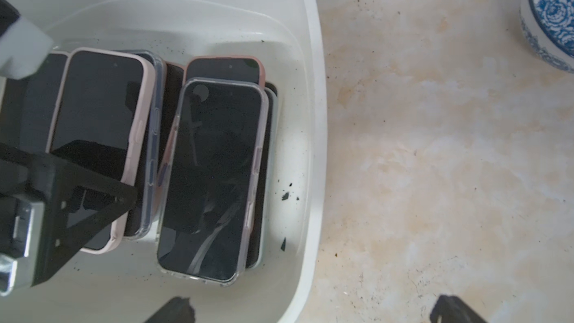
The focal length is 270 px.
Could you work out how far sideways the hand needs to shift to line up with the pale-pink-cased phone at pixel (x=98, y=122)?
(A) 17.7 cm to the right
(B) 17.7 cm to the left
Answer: (B)
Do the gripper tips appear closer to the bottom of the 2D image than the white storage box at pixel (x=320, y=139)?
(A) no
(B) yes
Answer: (B)
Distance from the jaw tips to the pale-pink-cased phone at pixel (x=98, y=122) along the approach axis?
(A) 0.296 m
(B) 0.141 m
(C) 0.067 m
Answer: (B)
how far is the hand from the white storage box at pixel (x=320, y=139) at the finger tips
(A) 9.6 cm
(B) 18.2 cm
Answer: (A)
